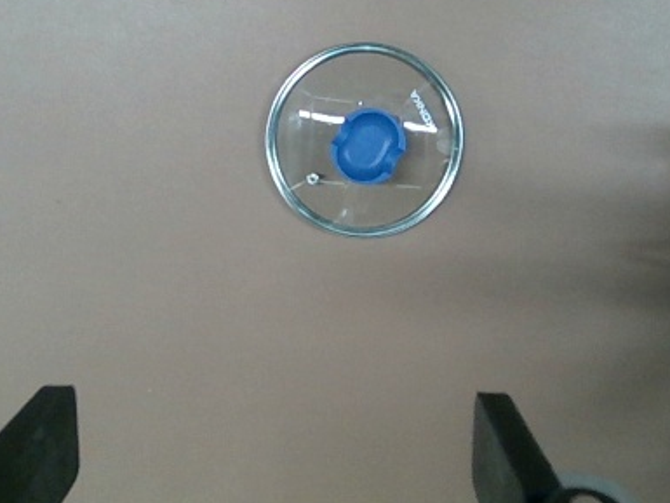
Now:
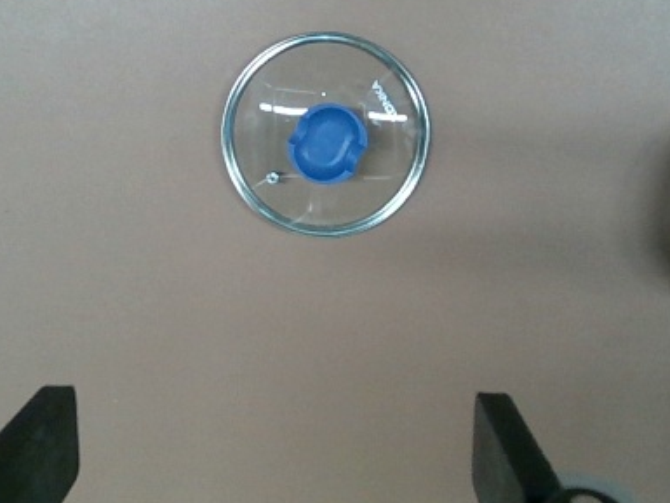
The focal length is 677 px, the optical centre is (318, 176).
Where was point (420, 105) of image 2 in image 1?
[455, 115]
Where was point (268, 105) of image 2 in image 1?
[307, 112]
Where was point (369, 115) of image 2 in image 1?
[405, 125]
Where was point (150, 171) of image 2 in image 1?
[195, 169]
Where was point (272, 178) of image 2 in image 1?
[312, 179]
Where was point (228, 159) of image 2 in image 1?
[271, 159]
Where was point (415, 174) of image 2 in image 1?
[447, 181]
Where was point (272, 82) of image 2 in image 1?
[312, 90]
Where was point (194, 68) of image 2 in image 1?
[242, 73]
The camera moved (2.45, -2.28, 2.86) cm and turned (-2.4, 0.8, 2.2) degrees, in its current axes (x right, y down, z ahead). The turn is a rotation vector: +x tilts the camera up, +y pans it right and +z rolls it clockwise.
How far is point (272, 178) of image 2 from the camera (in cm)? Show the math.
Same point in image 1: (312, 179)
Lens distortion: small
Without the rotation = (312, 179) rotated by (2.4, -0.8, -2.2) degrees = (302, 151)
Shift in x = 302 - 272 = 30 px
Pixels from centre = 302 - 318 = -16 px
Depth = (focal length * move right - pixels from centre * move ahead) / shift = (677 * 2.45 - (-16) * 2.86) / 30 = (1658.65 - (-45.76)) / 30 = 1704.41 / 30 = 56.8 cm
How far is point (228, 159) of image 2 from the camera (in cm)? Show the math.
Same point in image 1: (271, 159)
Lens distortion: small
Without the rotation = (271, 159) rotated by (2.4, -0.8, -2.2) degrees = (260, 133)
Shift in x = 260 - 228 = 32 px
Pixels from centre = 260 - 318 = -58 px
Depth = (focal length * move right - pixels from centre * move ahead) / shift = (677 * 2.45 - (-58) * 2.86) / 32 = (1658.65 - (-165.88)) / 32 = 1824.53 / 32 = 57.0 cm
